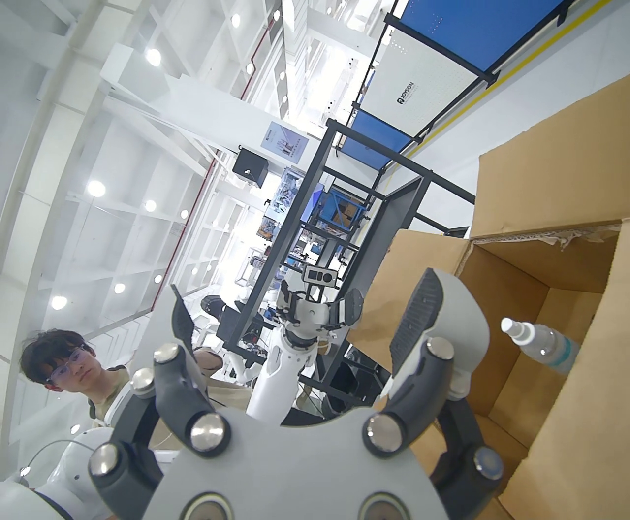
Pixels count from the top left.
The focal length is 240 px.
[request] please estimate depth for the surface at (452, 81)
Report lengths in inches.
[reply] 82.9
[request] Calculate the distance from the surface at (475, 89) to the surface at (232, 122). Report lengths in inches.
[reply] 126.4
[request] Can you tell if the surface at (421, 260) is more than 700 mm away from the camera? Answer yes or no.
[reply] No.
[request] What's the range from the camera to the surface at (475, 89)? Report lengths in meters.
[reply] 2.134
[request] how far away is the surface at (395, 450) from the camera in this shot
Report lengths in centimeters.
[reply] 5.3
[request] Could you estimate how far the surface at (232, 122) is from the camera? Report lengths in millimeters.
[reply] 3585
